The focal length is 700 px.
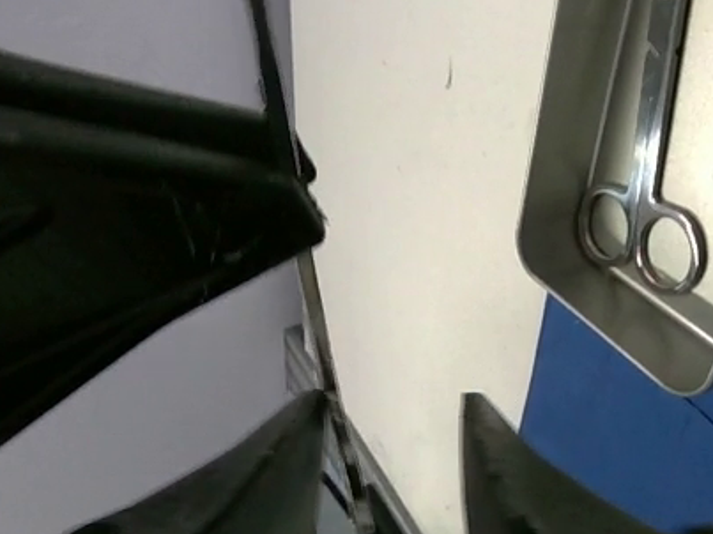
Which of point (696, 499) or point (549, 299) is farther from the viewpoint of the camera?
point (549, 299)

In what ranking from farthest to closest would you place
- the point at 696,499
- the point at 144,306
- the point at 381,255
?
1. the point at 381,255
2. the point at 696,499
3. the point at 144,306

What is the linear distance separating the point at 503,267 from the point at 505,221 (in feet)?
0.07

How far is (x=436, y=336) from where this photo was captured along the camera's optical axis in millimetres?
384

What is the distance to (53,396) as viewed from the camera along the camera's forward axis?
0.336 ft

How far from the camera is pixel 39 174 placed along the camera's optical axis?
0.09m

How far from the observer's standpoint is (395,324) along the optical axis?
0.43 meters

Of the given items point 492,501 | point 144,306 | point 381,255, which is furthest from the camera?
point 381,255

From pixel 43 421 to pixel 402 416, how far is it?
36.4 cm

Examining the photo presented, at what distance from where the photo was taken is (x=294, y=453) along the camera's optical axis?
0.344 feet

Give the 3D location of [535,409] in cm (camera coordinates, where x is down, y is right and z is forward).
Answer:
(6.3, 7.9, 29.9)

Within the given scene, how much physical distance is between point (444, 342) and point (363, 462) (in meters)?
0.22

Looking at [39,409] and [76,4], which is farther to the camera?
[76,4]

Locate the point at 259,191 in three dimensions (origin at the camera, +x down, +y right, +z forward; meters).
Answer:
(-0.010, -0.013, 0.098)

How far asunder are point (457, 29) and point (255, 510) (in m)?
0.26

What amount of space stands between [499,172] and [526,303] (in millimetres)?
57

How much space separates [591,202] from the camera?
0.777ft

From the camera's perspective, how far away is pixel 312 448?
117 millimetres

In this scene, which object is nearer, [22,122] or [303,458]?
[22,122]

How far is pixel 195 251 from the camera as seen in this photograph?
0.10 m

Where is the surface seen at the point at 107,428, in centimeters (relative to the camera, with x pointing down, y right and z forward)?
(15.5, -23.7, 67.2)

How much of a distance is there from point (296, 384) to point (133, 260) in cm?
60.8

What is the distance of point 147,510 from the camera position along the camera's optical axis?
3.28 inches
